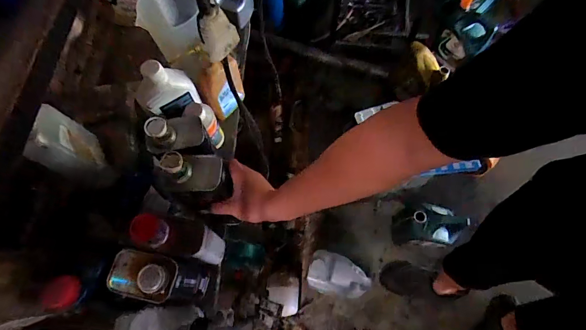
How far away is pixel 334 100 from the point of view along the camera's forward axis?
1.521 meters

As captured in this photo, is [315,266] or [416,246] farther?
[416,246]

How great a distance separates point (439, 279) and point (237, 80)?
90.5cm

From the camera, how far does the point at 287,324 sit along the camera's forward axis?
46.47 inches

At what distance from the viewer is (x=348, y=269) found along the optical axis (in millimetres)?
1025

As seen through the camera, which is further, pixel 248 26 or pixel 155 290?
pixel 248 26

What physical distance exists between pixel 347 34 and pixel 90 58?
40.10 inches

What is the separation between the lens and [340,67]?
4.959 ft

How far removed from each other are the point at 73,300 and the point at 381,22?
1517 mm

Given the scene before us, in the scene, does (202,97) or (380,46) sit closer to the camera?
(202,97)

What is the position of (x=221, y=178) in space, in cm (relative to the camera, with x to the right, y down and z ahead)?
(-11.9, 2.2, 56.5)

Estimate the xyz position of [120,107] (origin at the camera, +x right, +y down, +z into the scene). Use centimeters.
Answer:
(-41.6, -13.9, 81.3)

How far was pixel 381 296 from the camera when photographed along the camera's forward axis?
1221 millimetres

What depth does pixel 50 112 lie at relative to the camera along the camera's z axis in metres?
0.590

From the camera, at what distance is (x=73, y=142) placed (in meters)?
0.621

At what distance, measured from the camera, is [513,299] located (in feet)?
3.653

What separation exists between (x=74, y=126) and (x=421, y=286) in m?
1.162

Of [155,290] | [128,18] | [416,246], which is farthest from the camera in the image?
[416,246]

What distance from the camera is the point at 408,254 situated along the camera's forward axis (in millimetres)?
1300

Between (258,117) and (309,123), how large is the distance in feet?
0.769

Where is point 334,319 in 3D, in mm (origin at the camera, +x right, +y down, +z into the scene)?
(148, 545, 1190)

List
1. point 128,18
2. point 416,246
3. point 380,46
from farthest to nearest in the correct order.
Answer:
point 380,46
point 416,246
point 128,18

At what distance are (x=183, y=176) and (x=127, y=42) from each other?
65.0 centimetres
